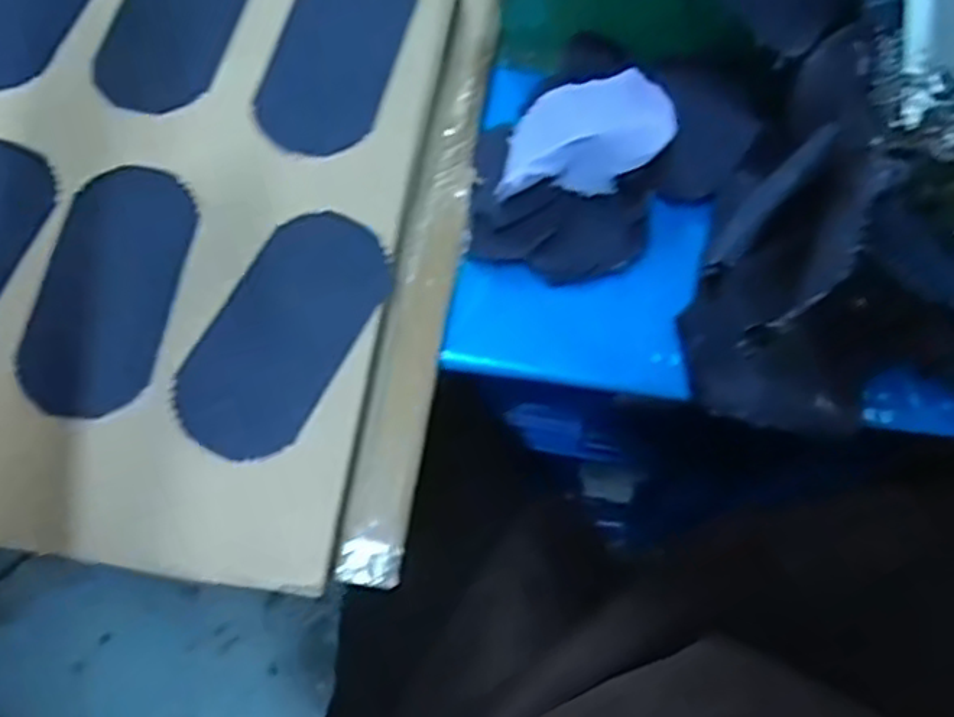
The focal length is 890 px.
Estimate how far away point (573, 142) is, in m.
0.465
